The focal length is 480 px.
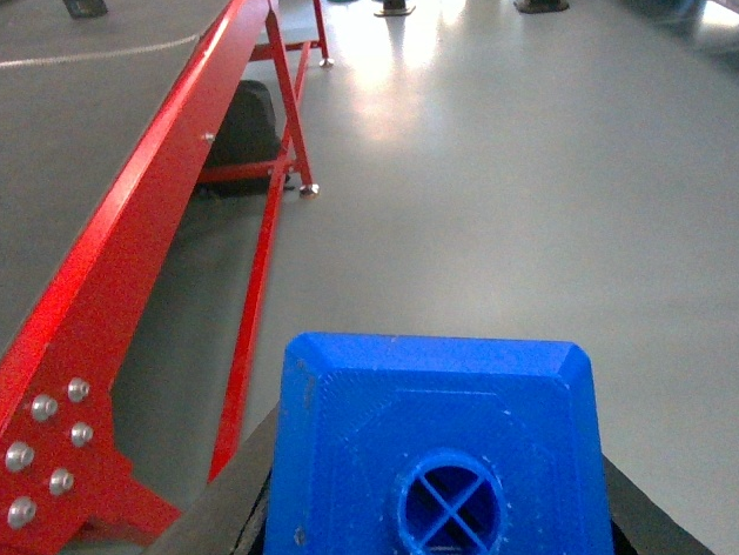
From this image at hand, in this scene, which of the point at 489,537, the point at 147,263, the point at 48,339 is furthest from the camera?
the point at 147,263

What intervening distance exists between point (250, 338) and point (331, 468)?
126.2 cm

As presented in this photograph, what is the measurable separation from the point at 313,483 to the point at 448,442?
1.8 cm

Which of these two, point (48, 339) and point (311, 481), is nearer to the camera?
point (311, 481)

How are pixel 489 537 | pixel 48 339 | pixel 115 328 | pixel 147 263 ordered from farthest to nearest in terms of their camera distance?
pixel 147 263
pixel 115 328
pixel 48 339
pixel 489 537

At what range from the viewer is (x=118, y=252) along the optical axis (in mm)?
517

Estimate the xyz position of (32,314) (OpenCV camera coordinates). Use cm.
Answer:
(-30.0, 3.3, 42.5)

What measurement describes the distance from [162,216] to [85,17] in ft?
2.673

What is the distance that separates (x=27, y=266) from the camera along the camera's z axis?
47.8 cm

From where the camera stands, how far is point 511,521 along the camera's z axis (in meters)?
0.059

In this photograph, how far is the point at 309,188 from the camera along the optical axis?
199.9 cm

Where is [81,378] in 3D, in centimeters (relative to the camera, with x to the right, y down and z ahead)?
(-25.8, 9.1, 42.7)

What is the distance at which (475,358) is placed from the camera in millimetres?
66

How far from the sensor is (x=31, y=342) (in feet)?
1.305

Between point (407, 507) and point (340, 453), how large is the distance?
0.011 meters

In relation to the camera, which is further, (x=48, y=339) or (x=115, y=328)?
(x=115, y=328)

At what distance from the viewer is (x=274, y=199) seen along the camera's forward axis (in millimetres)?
1744

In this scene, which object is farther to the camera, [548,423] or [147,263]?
[147,263]

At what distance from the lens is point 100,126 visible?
27.85 inches

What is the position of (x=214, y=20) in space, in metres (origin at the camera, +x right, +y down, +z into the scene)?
(-0.331, -0.549, 1.026)

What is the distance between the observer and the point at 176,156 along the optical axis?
69.9 cm

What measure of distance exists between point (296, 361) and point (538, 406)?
0.033 meters

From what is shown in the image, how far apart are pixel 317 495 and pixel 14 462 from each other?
1.293 ft
